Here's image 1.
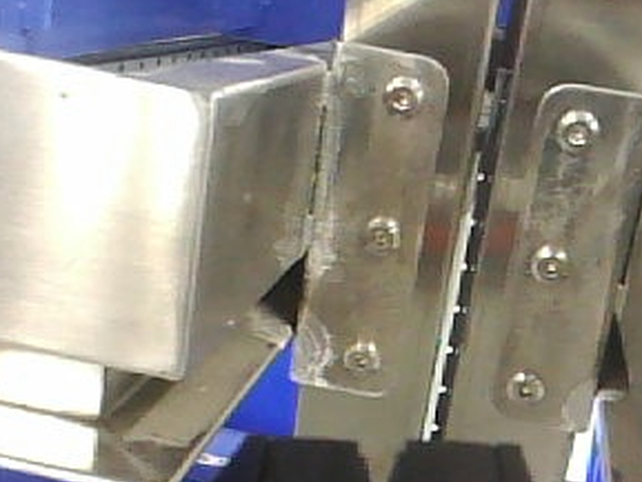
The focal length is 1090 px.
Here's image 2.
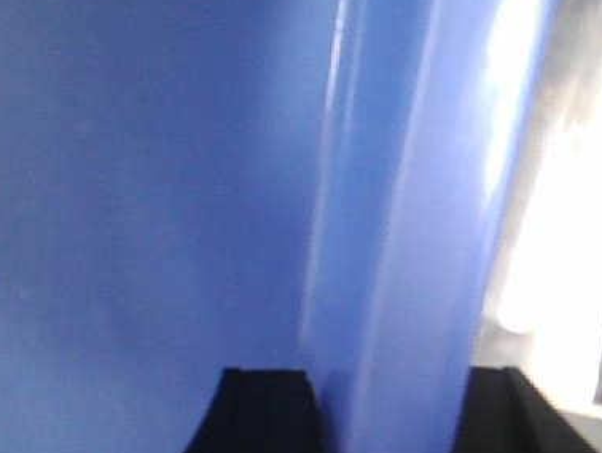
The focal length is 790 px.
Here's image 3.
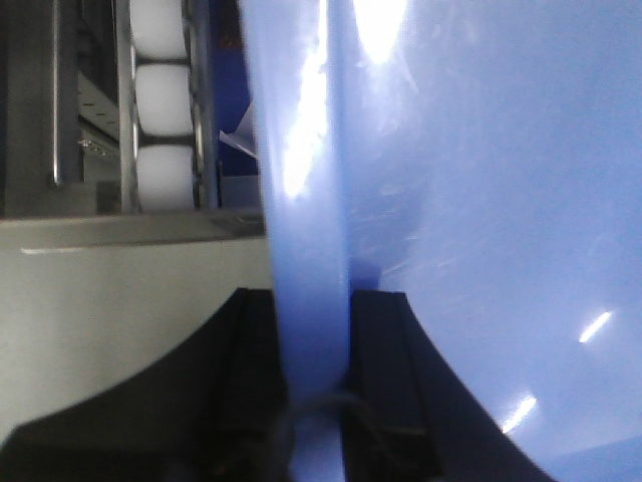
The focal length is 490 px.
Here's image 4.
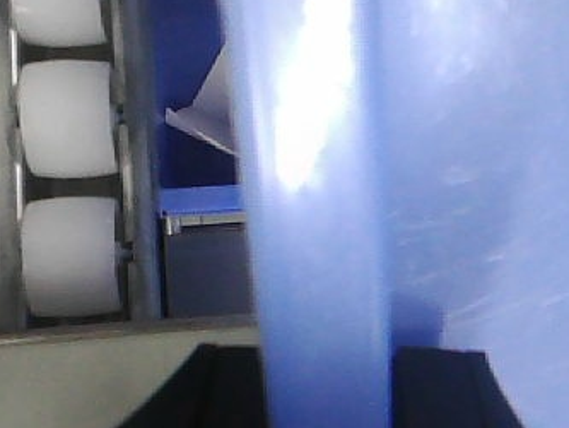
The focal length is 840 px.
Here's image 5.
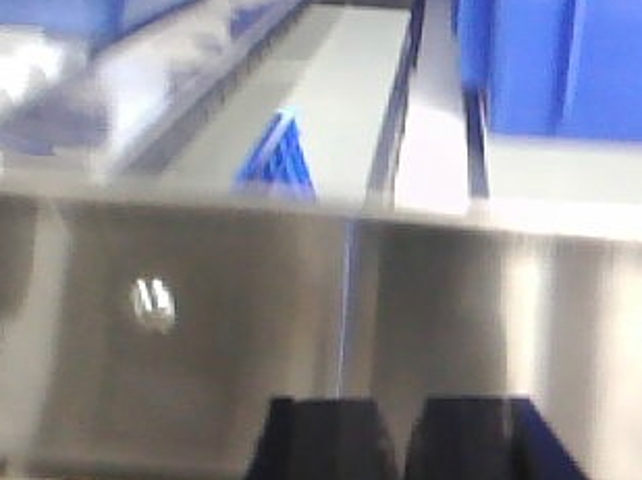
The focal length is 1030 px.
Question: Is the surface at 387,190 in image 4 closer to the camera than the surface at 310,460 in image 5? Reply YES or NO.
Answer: NO

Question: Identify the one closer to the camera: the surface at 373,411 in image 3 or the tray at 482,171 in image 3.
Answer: the surface at 373,411 in image 3

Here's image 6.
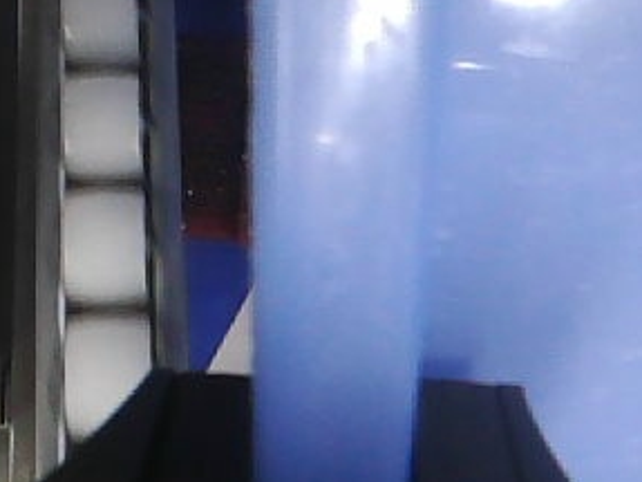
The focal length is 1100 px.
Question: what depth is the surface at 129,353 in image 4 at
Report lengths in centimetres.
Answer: about 21.6 cm

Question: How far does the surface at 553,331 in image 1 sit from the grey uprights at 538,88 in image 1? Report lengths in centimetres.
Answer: about 8.5 cm

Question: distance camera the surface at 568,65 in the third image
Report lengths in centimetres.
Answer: about 12.6 cm

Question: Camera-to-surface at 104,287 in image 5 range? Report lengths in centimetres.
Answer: about 22.5 cm

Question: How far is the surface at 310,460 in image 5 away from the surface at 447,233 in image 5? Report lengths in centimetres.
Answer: about 11.6 cm

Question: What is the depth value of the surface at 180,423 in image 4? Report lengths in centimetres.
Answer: about 9.0 cm

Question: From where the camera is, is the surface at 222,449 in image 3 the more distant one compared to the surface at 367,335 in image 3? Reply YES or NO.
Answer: NO

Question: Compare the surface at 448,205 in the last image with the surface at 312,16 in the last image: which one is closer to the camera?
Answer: the surface at 312,16 in the last image

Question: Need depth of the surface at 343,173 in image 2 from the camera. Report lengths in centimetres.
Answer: about 16.7 cm

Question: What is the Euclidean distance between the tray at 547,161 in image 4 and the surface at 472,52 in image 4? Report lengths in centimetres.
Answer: about 2.3 cm

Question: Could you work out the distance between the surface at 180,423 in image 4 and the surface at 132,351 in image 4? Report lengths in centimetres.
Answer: about 12.9 cm

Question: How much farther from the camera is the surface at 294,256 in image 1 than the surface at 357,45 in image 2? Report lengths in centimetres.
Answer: 20.6 cm

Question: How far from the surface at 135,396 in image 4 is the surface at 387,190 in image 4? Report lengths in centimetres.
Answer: about 11.9 cm

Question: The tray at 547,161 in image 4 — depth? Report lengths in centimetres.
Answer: about 13.2 cm

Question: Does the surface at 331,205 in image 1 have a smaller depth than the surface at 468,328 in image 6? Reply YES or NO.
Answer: NO

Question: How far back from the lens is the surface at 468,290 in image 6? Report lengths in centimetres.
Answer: about 16.5 cm

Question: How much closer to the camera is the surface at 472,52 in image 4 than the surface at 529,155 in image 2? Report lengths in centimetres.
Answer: 9.2 cm

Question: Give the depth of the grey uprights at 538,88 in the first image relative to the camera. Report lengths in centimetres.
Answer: about 34.7 cm

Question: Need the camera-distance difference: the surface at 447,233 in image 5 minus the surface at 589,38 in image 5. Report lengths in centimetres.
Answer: about -12.4 cm

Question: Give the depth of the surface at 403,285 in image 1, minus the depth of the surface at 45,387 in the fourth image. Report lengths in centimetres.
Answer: 15.9 cm

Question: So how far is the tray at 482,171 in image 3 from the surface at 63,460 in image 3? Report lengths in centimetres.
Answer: about 11.3 cm

